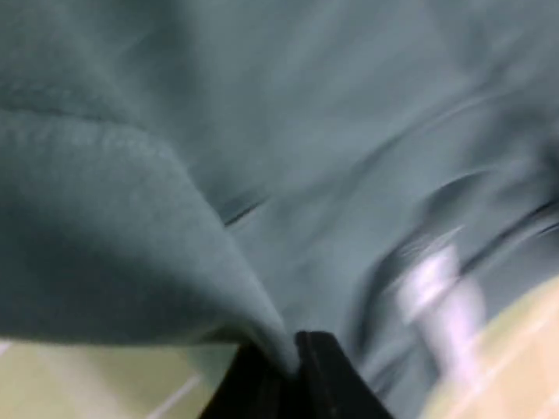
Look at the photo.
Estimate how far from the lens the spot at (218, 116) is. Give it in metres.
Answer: It's roughly 0.201 metres from the lens.
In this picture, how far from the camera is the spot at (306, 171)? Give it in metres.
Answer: The camera is 0.224 metres from the spot at (306, 171).
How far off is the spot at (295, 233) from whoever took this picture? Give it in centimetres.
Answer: That's 22.7 centimetres.
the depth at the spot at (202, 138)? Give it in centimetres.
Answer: 20.0 centimetres, roughly.
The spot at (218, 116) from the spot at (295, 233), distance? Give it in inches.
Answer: Somewhere around 1.9 inches.
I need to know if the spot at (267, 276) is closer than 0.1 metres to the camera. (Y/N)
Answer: N
